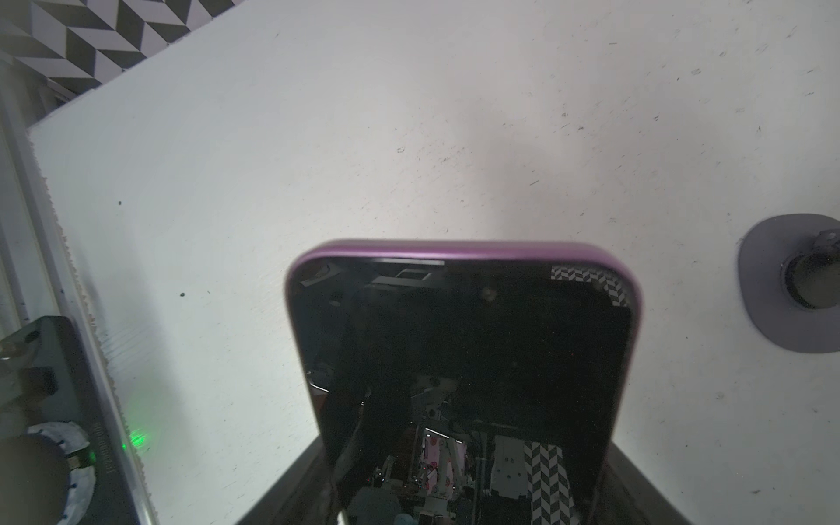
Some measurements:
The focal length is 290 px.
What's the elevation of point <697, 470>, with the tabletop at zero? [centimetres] 0.0 cm
